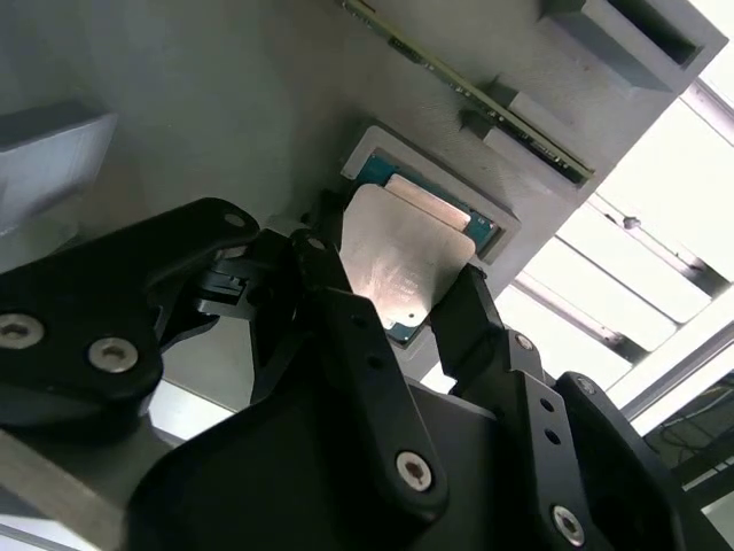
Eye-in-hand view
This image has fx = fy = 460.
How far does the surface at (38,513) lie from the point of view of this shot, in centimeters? 5.4
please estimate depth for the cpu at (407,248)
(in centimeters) 14.0
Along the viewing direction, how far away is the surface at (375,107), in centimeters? 13.8
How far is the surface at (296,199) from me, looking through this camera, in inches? 6.0
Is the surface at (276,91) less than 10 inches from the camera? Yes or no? Yes
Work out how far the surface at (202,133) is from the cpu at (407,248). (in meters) 0.074
